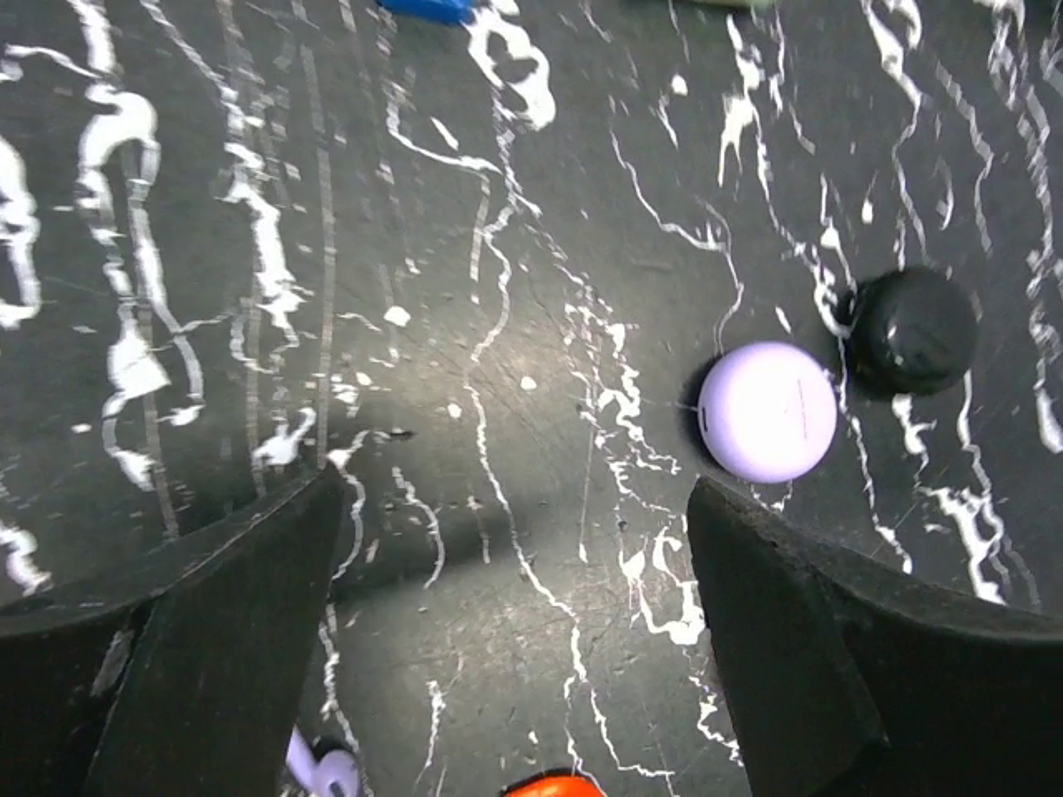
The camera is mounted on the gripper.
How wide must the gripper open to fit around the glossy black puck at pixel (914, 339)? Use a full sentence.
Side to side, the width of the glossy black puck at pixel (914, 339) is about 4.6 cm.
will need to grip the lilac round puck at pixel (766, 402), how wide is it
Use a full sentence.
The lilac round puck at pixel (766, 402) is approximately 4.9 cm in width.
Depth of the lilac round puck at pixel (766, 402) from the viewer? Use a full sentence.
The lilac round puck at pixel (766, 402) lies at roughly 21.9 cm from the camera.
